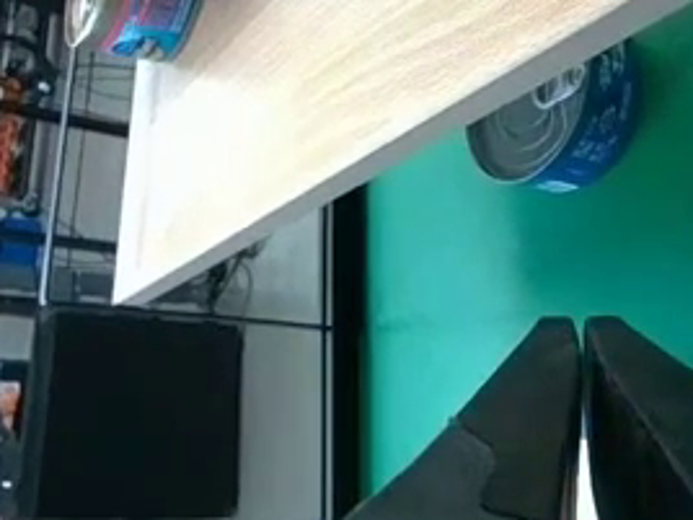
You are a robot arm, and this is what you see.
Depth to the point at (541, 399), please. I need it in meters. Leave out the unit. 0.078
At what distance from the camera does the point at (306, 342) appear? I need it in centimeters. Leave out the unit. 55.2
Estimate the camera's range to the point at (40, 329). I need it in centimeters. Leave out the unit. 266.8
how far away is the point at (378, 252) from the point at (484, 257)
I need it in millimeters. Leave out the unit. 107
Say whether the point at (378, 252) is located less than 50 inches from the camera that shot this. yes
